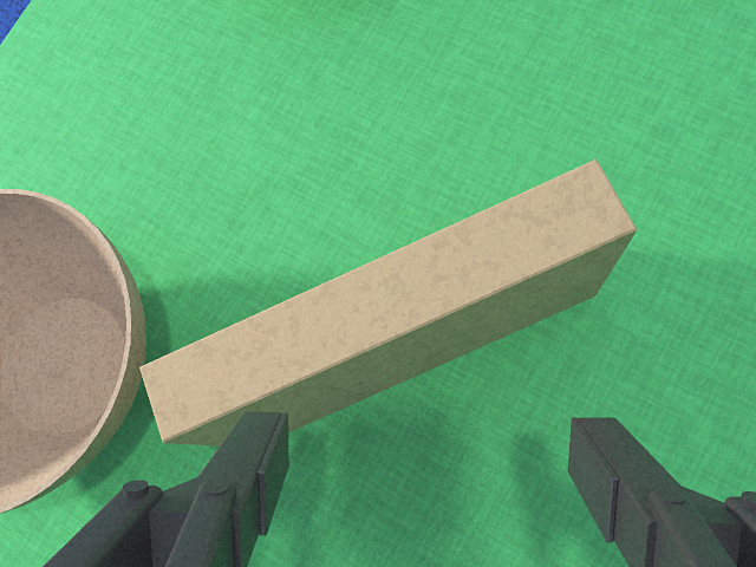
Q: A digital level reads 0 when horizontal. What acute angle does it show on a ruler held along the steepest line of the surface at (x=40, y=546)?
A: 0 deg
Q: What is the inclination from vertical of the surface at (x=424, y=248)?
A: 90 deg
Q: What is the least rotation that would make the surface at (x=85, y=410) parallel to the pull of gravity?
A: 90 deg
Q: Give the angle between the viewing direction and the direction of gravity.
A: 17 deg
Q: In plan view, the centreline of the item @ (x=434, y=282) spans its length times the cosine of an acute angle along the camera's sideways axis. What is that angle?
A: 23 deg
